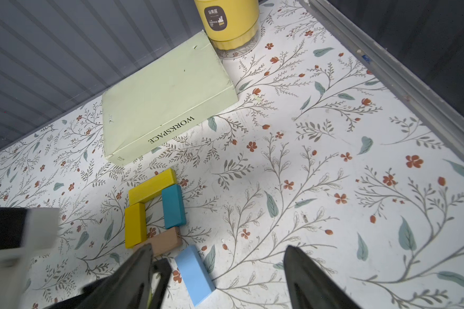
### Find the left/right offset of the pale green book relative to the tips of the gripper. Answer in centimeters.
left: 10.8 centimetres

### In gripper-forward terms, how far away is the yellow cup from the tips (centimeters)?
32.1 centimetres

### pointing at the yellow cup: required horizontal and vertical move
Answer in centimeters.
right: 0.9 centimetres / up: 14.6 centimetres

